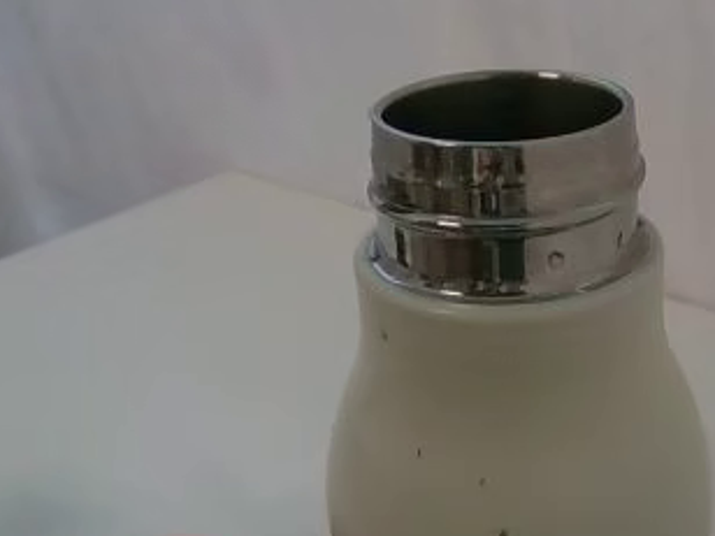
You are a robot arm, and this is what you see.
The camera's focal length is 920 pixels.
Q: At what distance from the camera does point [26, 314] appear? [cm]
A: 61.0
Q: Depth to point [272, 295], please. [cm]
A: 59.0
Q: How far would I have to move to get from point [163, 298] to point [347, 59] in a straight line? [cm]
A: 19.7
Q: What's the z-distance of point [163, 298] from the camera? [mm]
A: 606
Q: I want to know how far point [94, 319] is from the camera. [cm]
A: 59.1
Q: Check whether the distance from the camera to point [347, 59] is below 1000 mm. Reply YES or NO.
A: YES.
